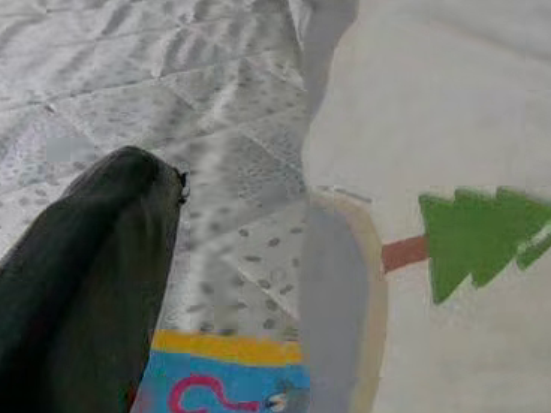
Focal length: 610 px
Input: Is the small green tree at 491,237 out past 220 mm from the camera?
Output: No
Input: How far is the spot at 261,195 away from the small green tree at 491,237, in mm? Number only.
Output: 243
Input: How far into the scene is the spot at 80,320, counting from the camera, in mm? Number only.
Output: 67
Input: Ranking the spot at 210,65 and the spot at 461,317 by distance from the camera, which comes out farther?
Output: spot at 210,65
